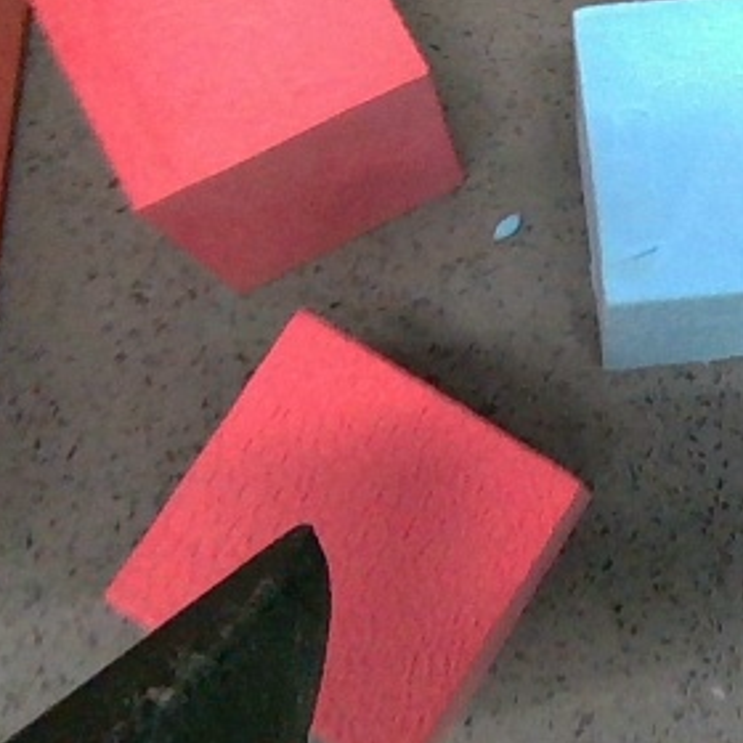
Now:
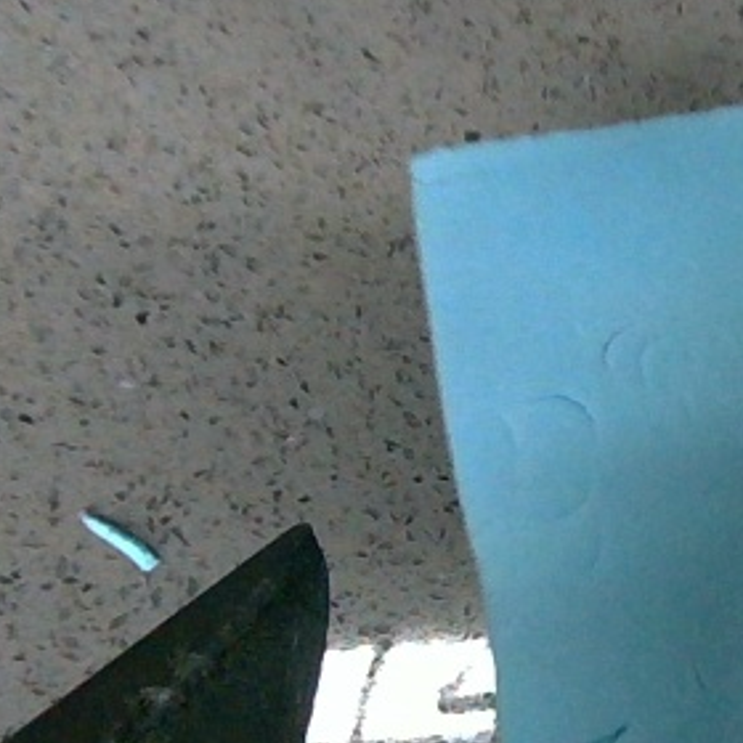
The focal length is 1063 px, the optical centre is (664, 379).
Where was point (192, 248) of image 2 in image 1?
out of view
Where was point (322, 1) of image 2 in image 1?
out of view
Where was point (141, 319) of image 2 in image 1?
out of view
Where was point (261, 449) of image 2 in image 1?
out of view
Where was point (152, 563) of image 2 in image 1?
out of view
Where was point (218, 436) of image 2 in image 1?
out of view
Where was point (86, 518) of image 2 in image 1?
out of view
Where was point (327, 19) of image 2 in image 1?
out of view
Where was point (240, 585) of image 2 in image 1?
on the gripper
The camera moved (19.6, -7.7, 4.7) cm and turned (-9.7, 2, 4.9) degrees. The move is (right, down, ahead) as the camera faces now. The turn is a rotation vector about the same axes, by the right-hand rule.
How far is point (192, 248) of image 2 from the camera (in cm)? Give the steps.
Same point in image 1: out of view, so can't triangulate
Depth ≈ 20.2 cm
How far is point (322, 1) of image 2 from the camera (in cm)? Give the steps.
Same point in image 1: out of view, so can't triangulate
Depth ≈ 20.5 cm
